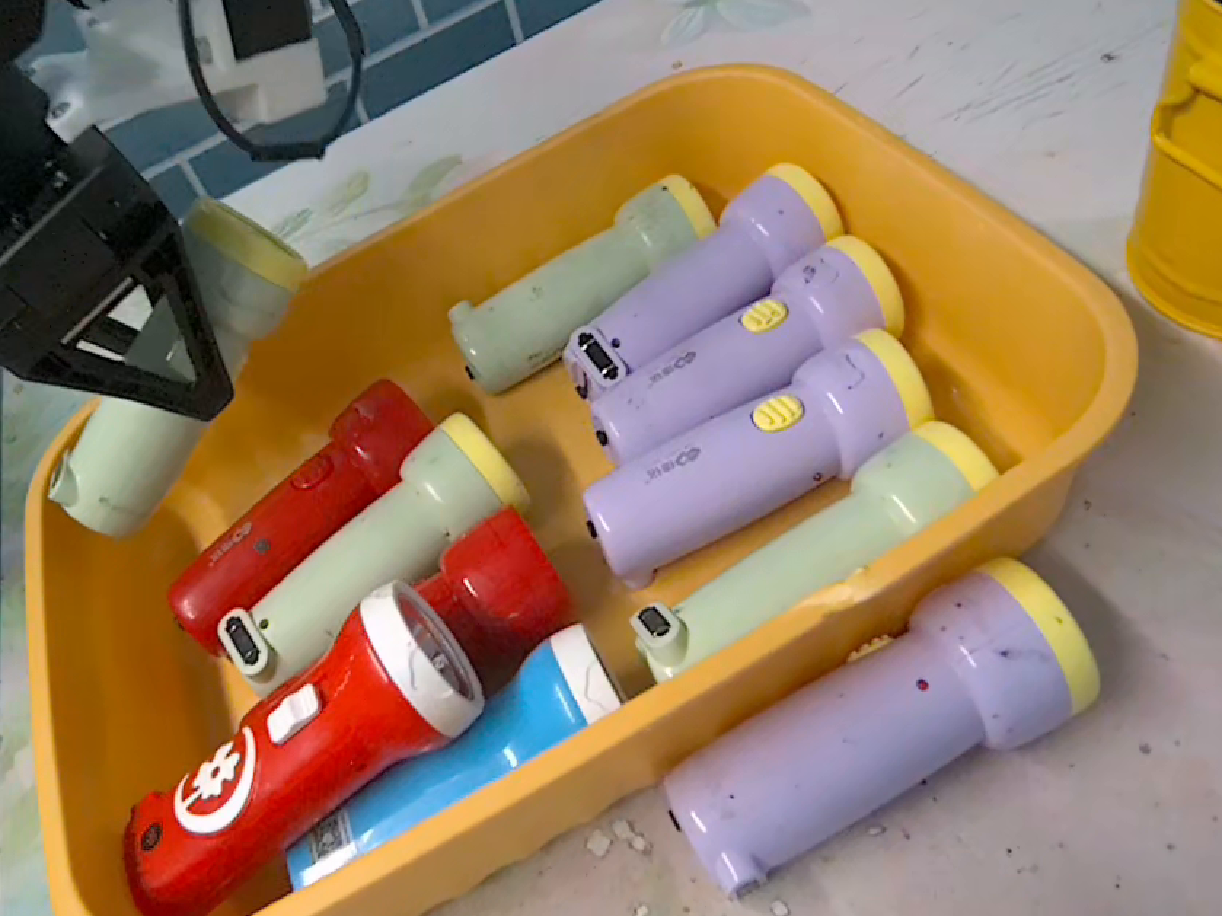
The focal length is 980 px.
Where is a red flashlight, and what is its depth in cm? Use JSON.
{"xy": [385, 425], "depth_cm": 38.8}
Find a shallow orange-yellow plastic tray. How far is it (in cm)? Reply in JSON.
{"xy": [1015, 328], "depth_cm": 33.2}
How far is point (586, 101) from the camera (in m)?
0.577
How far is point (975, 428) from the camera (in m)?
0.360
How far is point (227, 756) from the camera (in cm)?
30.4
